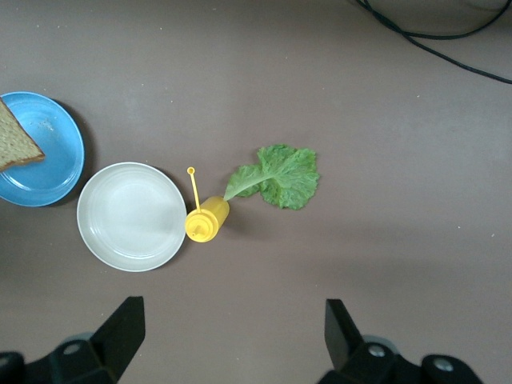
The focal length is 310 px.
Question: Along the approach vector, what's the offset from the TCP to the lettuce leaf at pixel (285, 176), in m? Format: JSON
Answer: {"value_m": 0.383}

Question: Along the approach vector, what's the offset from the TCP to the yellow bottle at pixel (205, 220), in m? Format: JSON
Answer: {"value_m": 0.258}

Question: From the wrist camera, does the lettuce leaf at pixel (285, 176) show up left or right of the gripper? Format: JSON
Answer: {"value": "right"}

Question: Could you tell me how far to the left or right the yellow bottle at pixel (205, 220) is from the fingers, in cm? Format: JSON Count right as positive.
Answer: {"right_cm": -5.8}

